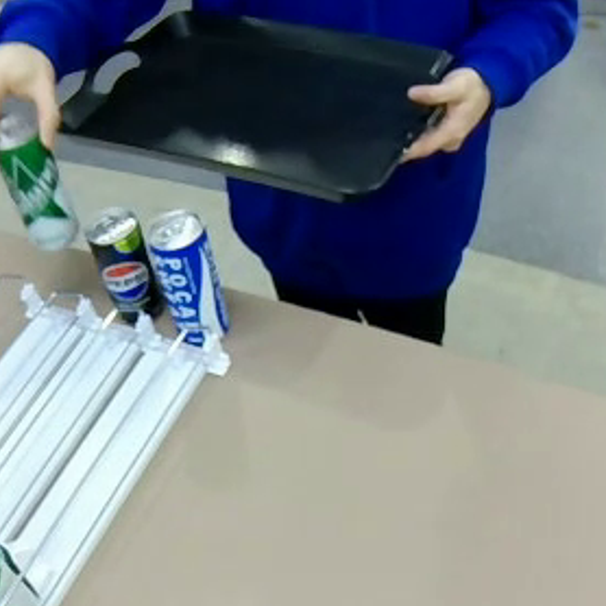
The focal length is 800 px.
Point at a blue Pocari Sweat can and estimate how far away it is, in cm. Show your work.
Position in the image: (182, 256)
Edge pixels: (160, 286), (214, 270)
Apparent span = sqrt((214 - 160)^2 + (286 - 270)^2) = 56 px
Actual span: about 5.1 cm
Depth = focal length * actual span / apparent span = 800 * 5.1 / 56 = 72.9 cm
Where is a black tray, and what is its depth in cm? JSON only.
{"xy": [304, 110], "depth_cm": 77.8}
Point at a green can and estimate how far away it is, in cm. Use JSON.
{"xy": [27, 164], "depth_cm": 68.3}
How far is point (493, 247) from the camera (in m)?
2.014
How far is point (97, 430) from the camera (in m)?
0.723
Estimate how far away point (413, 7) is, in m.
0.752
